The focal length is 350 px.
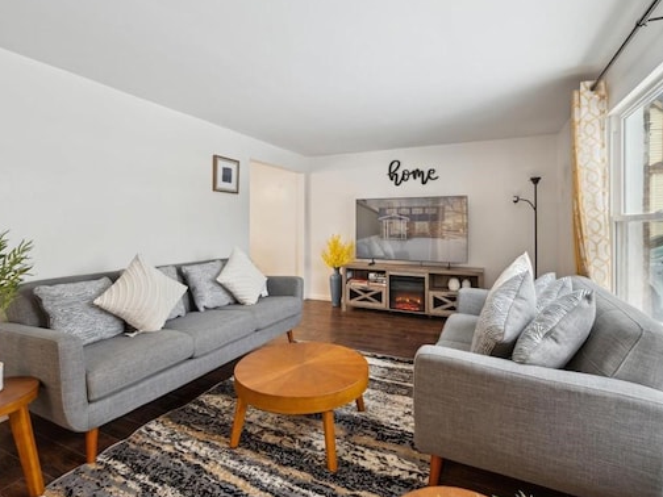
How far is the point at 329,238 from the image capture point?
209 inches

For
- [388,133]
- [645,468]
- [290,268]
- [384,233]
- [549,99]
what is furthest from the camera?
[290,268]

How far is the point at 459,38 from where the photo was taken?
6.49 ft

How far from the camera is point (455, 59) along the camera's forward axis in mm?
2234

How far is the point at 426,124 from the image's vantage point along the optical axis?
3679 mm

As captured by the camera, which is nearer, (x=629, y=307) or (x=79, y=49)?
(x=629, y=307)

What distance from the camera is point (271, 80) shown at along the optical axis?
8.29 feet

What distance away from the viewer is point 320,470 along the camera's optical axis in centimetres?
167

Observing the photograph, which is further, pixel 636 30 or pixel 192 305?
pixel 192 305

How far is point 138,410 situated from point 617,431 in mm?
2431

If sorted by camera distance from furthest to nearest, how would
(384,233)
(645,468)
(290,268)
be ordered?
(290,268)
(384,233)
(645,468)

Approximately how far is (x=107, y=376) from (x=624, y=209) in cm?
326

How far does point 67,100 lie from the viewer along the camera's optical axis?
2.38 metres

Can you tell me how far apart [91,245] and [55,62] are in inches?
48.9

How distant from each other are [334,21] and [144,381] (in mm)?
2214

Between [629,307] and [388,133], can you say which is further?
[388,133]

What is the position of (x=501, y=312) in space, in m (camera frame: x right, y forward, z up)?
(0.79, 1.65, -0.30)

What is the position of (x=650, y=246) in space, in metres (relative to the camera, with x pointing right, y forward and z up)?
(1.84, 2.05, 0.01)

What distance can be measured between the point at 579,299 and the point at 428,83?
6.13ft

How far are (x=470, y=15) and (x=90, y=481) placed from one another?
2870 mm

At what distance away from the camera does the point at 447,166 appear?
15.0 ft

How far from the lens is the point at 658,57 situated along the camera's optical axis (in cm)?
169

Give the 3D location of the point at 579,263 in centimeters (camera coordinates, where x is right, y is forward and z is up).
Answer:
(186, 265, -11)
